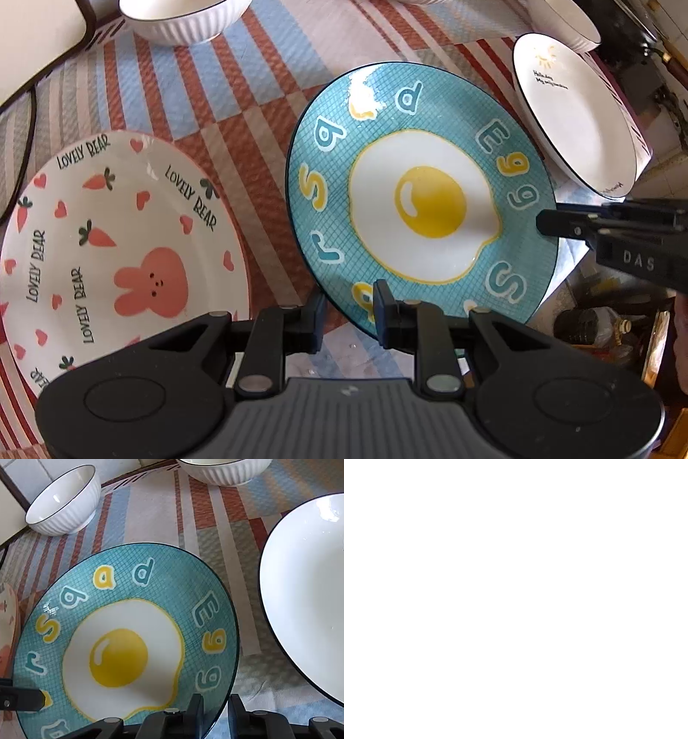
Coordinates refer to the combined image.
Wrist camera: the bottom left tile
Could you tell me how far apart the spot at (279, 678) and the spot at (166, 625) really are?
9.6 centimeters
How far apart are the spot at (94, 653) and the spot at (315, 512) in real space, point to point?
22.6 centimeters
please estimate depth for the spot at (315, 512)
20.7 centimeters
